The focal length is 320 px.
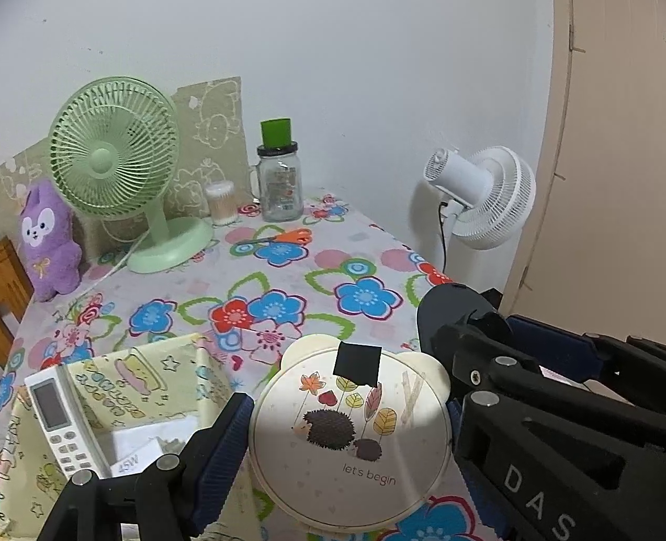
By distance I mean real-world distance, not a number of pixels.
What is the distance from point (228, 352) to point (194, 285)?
6.31 inches

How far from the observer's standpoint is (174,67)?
1.530ft

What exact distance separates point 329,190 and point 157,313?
19.97 inches

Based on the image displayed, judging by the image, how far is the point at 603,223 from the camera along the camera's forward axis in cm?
81.1

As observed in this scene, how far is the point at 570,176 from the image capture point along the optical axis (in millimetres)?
894

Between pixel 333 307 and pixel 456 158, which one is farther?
pixel 456 158

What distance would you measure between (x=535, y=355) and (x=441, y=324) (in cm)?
4.8

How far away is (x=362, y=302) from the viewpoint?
389 mm

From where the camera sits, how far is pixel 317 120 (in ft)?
2.176

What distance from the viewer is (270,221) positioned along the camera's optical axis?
59.5 cm

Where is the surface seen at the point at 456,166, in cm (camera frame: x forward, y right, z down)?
(68.3, 28.1, -24.9)

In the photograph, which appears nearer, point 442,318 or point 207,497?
point 207,497

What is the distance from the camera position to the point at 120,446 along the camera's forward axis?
0.716 ft

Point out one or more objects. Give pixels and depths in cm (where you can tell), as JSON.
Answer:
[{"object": "white remote control", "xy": [63, 425]}, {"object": "yellow patterned fabric bin", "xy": [146, 383], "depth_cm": 21.4}, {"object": "round cream case", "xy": [351, 438], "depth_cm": 9.9}]

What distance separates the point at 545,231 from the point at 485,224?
0.601 metres

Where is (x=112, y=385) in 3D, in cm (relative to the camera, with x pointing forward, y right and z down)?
(20.6, -18.3, 8.6)

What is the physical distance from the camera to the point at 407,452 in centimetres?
9.5

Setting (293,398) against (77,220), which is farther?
(77,220)
